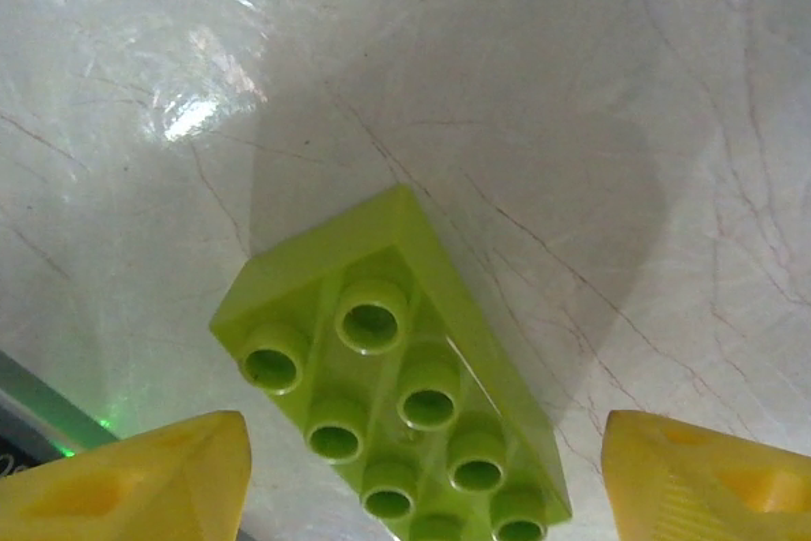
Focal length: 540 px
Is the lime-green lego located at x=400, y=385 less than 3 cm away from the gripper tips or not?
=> yes
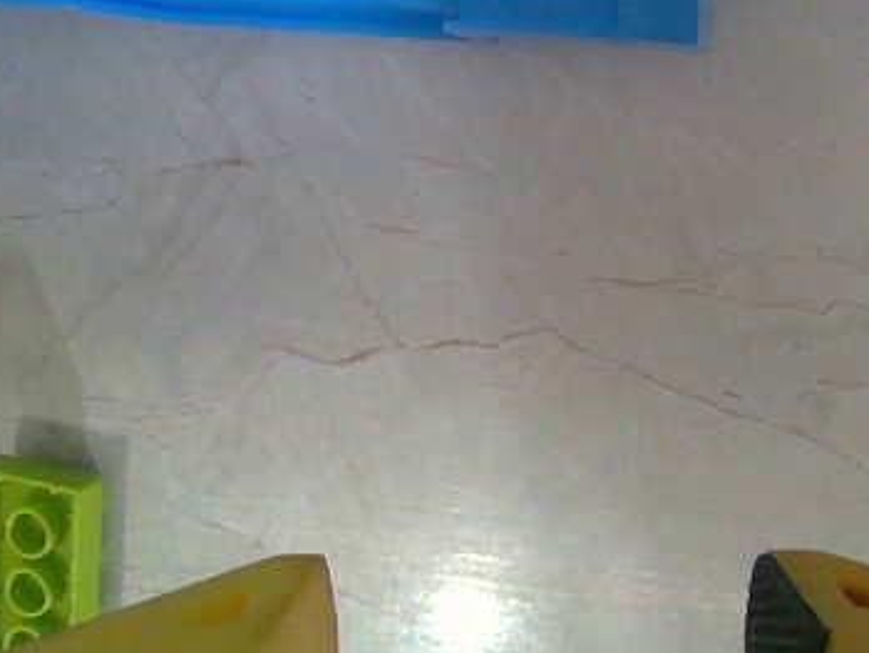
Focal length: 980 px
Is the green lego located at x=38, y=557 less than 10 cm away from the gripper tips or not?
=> no
